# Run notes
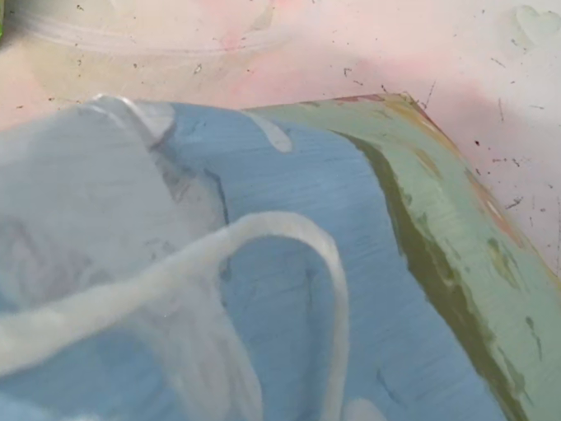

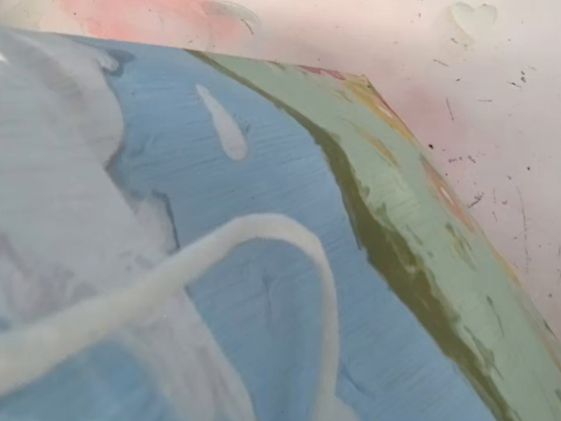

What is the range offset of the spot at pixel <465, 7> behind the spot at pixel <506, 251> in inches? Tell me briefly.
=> About 2.7in further away.
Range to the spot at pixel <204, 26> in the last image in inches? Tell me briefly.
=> That's 16.9in.
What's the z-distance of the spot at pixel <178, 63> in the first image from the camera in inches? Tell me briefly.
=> 15.9in or so.
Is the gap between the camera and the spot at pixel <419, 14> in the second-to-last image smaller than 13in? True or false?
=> false
